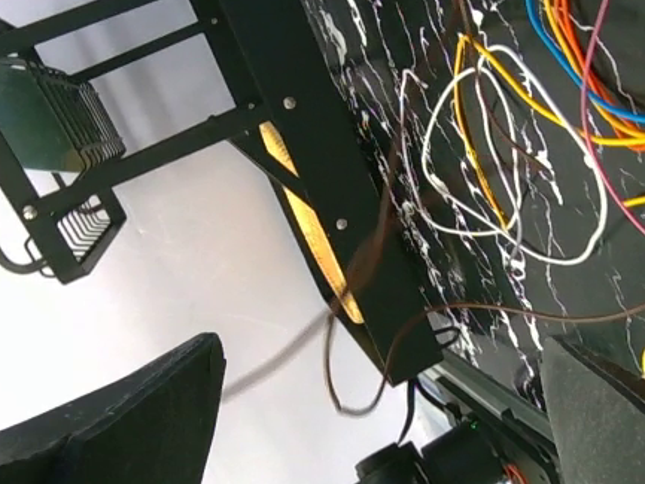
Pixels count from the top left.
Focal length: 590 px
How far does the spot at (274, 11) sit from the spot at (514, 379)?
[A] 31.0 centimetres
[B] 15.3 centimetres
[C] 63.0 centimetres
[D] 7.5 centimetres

A

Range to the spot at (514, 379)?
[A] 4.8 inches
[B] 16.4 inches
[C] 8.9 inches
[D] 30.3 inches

B

